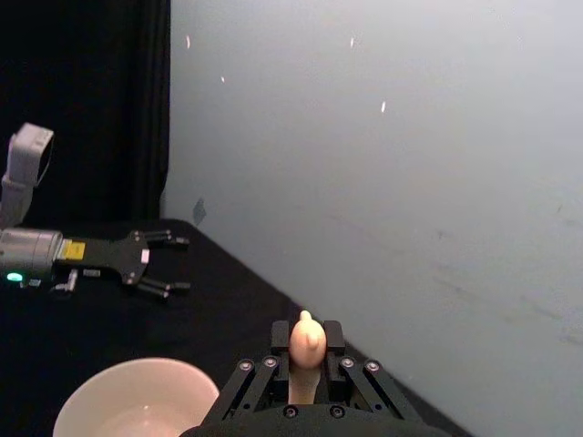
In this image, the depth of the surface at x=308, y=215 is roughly 0.62 m.
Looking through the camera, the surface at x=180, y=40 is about 0.91 m away.
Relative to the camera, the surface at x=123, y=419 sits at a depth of 0.34 m.
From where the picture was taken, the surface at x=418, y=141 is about 0.46 m away.
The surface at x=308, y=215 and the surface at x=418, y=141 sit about 0.23 m from each other.
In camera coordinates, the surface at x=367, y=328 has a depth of 0.54 m.
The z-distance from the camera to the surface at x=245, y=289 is 0.66 m.
